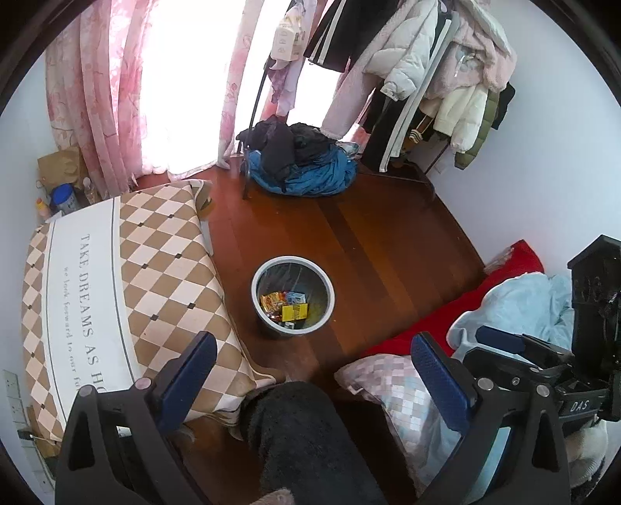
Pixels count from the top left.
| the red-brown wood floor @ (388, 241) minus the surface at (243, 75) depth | 0.552 metres. |
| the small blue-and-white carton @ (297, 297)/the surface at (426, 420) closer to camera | The surface at (426, 420). |
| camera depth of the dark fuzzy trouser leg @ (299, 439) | 0.280 metres. |
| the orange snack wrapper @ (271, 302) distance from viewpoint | 0.772 metres. |
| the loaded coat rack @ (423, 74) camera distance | 0.624 metres. |
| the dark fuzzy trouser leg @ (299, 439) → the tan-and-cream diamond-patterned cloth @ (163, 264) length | 0.414 metres. |
